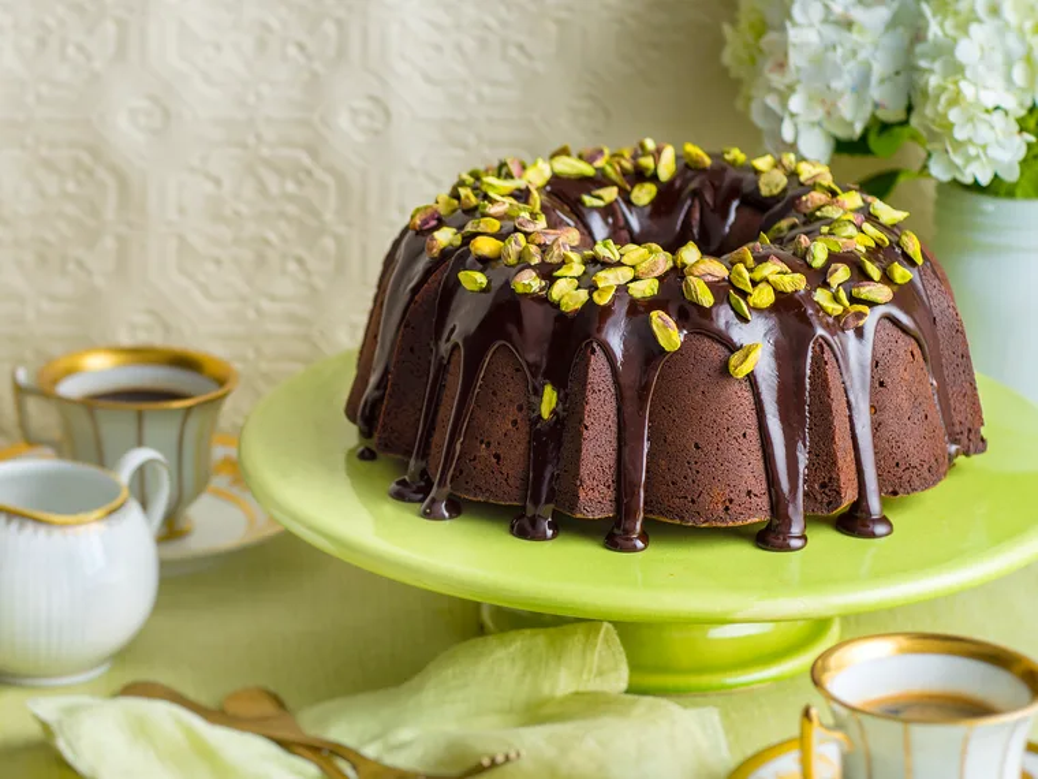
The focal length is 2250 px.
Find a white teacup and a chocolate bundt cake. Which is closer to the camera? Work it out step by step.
White teacup: pixel (134, 412), depth ≈ 100.0 cm
Chocolate bundt cake: pixel (664, 346), depth ≈ 85.5 cm
Comparison: 85.5 < 100.0
Answer: chocolate bundt cake
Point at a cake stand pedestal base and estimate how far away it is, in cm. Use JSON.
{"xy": [698, 649], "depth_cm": 90.3}
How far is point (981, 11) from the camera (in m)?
1.023
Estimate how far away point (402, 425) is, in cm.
94.1
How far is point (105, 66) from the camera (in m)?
1.197
